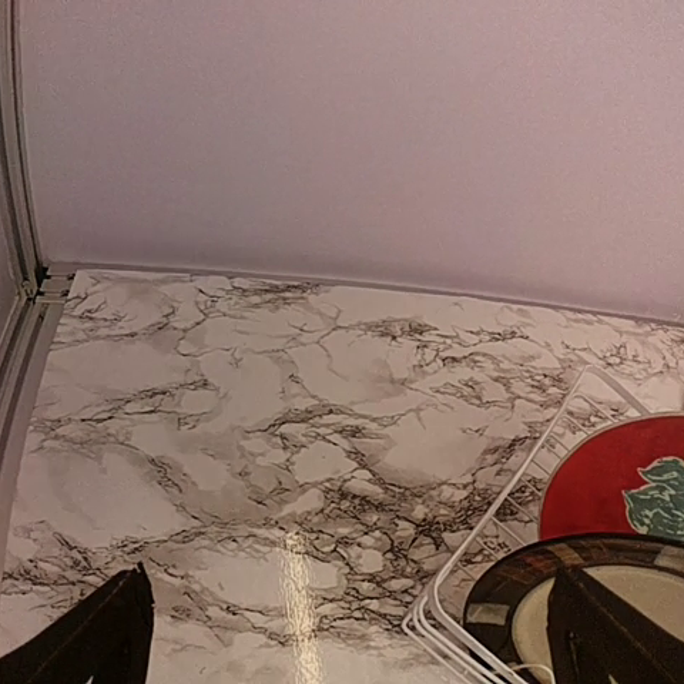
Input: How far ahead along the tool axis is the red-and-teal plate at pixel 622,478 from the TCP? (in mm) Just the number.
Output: 194
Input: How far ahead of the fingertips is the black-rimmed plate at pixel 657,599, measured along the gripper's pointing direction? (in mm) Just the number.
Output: 66
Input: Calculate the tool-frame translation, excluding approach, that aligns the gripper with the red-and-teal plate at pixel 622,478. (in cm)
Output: 21.7 to the right, 13.9 down
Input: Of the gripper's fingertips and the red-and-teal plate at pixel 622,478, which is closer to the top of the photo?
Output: the red-and-teal plate at pixel 622,478
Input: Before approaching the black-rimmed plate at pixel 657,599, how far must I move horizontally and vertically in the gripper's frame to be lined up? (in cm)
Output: 17.3 to the right, 12.3 down
